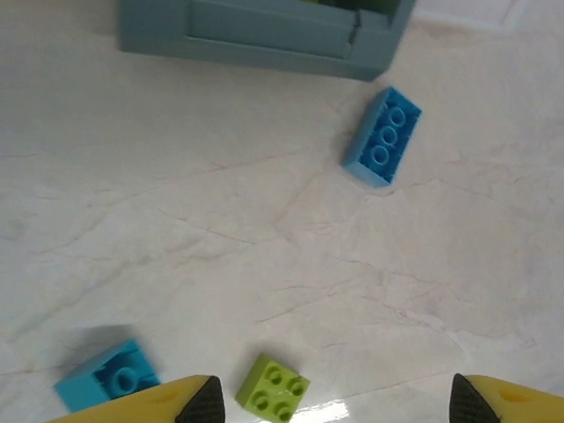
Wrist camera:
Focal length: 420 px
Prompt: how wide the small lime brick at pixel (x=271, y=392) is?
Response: 3.6 centimeters or so.

